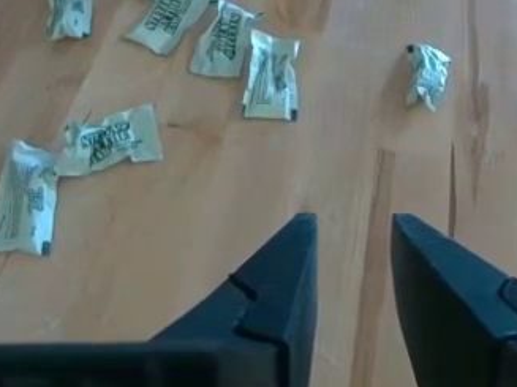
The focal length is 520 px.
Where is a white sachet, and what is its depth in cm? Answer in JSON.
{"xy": [19, 232], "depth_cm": 24.7}
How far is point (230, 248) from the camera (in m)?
0.260
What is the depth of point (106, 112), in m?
0.290
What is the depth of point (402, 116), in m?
0.312
